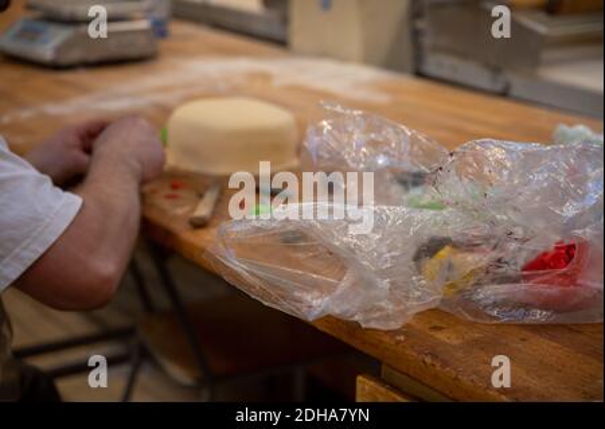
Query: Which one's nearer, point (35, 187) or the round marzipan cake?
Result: Point (35, 187), by the look of it.
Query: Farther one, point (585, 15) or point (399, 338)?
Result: That would be point (585, 15).
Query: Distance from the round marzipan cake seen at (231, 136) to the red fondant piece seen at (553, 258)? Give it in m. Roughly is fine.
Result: It comes to 0.7 meters.
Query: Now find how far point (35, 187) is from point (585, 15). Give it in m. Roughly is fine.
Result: About 1.5 meters, straight-line.
